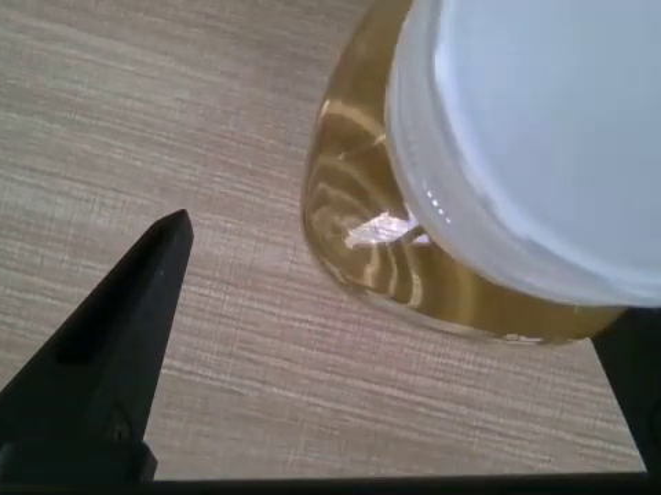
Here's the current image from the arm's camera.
### How far does the camera sit from the point at (555,381) in mm?
230 mm.

### how about the point at (307,384), is it farther than 510 mm from the camera
Return a boolean.
False

### What's the depth of the point at (260,354) in this frame in mm?
222 mm.

